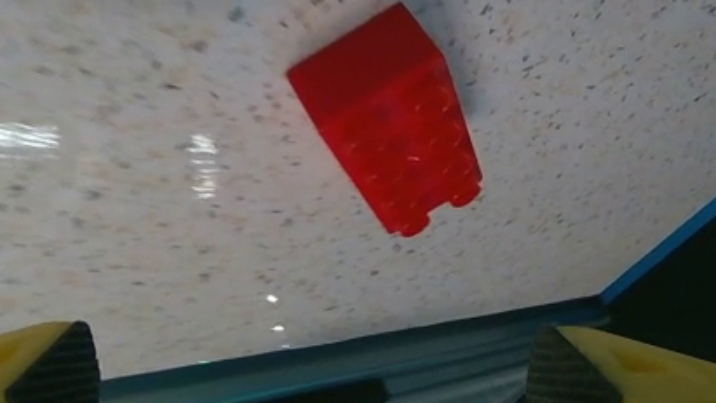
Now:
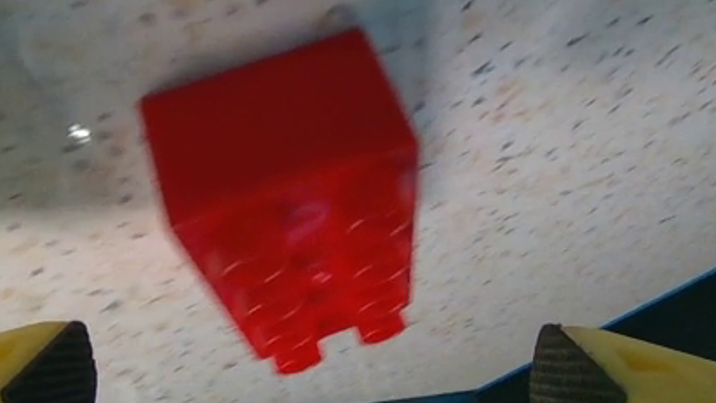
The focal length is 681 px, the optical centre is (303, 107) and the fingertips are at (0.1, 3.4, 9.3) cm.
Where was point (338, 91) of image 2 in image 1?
[394, 39]
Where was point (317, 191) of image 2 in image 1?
[392, 96]
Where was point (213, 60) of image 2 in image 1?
[321, 39]
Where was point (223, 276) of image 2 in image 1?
[349, 154]
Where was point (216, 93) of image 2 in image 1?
[326, 57]
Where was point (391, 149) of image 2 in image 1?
[427, 64]
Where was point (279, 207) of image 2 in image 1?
[372, 113]
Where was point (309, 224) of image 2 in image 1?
[393, 121]
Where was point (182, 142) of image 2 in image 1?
[314, 87]
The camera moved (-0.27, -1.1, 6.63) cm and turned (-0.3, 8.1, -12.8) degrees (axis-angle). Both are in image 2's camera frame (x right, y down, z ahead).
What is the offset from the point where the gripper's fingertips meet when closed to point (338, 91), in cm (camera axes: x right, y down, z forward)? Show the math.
Same point in image 1: (394, 39)
Lens distortion: small
Without the rotation = (394, 39) rotated by (0.3, -8.1, 12.8) degrees = (311, 47)
Disparity in y = 47 - 91 = -44 px
Pixels from centre = 47 - 107 = -60 px
Depth = (focal length * move down - pixels from centre * move ahead) / disparity = (681 * (-1.1) - (-60) * 6.63) / (-44) = (-749.1 - (-397.8)) / (-44) = -351.3 / (-44) = 8.0 cm
Right of the camera = (x - centre x) * depth / focal length = (338 - 303) * 8.0 / 681 = 0.4 cm
Down from the camera = (y - centre y) * depth / focal length = (91 - 107) * 8.0 / 681 = -0.2 cm
From the fingertips = (right, down, depth) - fingertips = (0.4, -0.2, 8.0) - (0.1, 3.4, 9.3) = (0.3, -3.6, -1.3) cm
Between the fingers? no
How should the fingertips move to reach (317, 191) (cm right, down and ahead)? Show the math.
Same point in image 1: (392, 96)
Lens distortion: small
Without the rotation = (392, 96) rotated by (0.3, -8.1, 12.8) degrees = (297, 102)
Disparity in y = 102 - 191 = -89 px
Pixels from centre = 102 - 107 = -5 px
Depth = (focal length * move down - pixels from centre * move ahead) / disparity = (681 * (-1.1) - (-5) * 6.63) / (-89) = (-749.1 - (-33.15)) / (-89) = -715.95 / (-89) = 8.0 cm
Right of the camera = (x - centre x) * depth / focal length = (317 - 303) * 8.0 / 681 = 0.2 cm
Down from the camera = (y - centre y) * depth / focal length = (191 - 107) * 8.0 / 681 = 1.0 cm
From the fingertips = (right, down, depth) - fingertips = (0.2, 1.0, 8.0) - (0.1, 3.4, 9.3) = (0.1, -2.4, -1.3) cm
Between the fingers? no
